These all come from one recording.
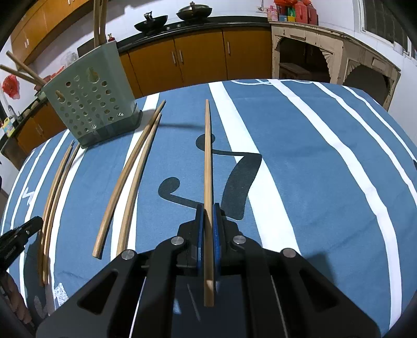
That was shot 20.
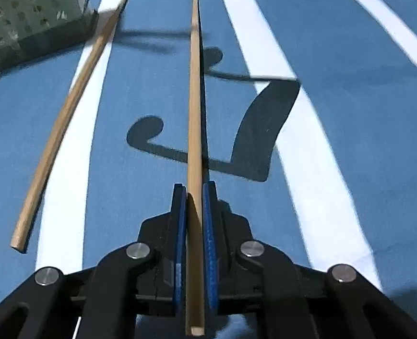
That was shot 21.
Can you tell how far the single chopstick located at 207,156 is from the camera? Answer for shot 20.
Approximately 6.6 inches.
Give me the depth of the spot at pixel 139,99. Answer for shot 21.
7.2 inches.
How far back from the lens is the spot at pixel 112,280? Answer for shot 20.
It's roughly 1.9 inches from the lens.
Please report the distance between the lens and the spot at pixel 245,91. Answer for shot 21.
6.9 inches or so.
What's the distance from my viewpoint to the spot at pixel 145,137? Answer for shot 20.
Estimated at 8.2 inches.
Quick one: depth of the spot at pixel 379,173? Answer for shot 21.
Close to 5.3 inches.
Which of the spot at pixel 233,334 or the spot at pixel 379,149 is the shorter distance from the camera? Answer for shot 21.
That would be the spot at pixel 233,334.
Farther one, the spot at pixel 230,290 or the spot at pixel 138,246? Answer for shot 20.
The spot at pixel 138,246, it's more distant.
